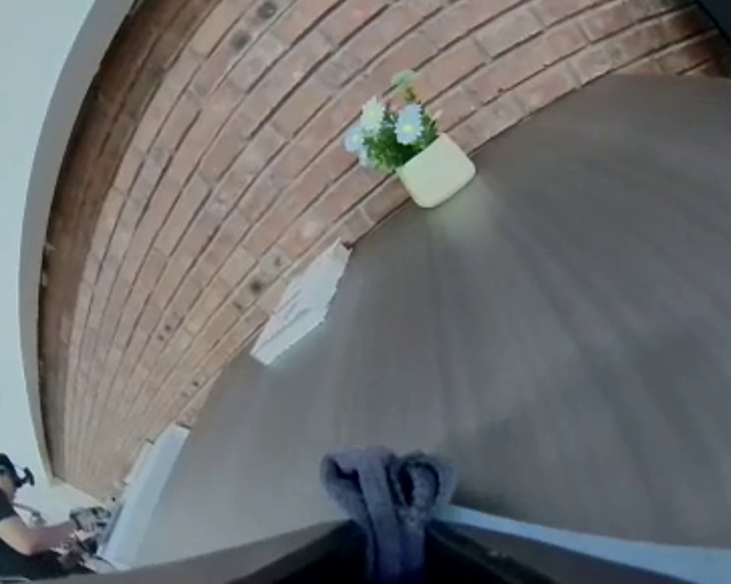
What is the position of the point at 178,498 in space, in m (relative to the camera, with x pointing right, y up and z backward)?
(-0.357, -0.351, -0.426)

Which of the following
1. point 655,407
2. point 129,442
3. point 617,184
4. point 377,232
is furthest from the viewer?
point 129,442

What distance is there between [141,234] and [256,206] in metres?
0.337

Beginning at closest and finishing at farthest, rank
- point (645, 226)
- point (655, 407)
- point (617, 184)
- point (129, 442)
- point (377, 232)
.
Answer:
point (655, 407) < point (645, 226) < point (617, 184) < point (377, 232) < point (129, 442)

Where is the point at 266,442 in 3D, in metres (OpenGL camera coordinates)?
(-0.118, -0.166, -0.313)

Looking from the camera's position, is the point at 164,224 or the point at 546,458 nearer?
the point at 546,458

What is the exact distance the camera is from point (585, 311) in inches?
5.79

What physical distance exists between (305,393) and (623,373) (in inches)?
11.95

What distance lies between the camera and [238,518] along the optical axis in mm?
241

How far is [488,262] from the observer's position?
255mm

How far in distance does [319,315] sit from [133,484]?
1377 mm

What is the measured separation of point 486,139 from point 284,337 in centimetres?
50.1

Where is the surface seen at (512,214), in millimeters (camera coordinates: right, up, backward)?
(143, 82, -288)

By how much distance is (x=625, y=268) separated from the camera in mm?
146

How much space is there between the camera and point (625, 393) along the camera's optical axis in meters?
0.099

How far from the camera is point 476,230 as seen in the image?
1.033 ft

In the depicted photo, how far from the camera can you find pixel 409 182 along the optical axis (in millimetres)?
475

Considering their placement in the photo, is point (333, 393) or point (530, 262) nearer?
point (530, 262)

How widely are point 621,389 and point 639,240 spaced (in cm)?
10.8

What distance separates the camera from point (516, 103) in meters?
0.494

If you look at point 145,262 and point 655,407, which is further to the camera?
point 145,262

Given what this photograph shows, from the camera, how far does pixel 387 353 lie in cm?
26.3

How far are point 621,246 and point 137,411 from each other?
1640mm
